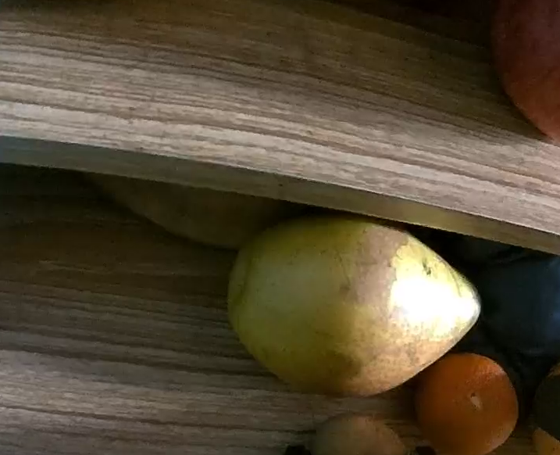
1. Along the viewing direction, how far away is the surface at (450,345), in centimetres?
16.6 centimetres
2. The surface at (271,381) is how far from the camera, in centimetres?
17.4 centimetres
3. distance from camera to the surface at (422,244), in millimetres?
161 millimetres
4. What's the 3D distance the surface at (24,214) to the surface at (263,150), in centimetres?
9.3 centimetres
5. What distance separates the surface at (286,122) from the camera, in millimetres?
132 millimetres
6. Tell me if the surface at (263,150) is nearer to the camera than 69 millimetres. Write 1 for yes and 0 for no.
0
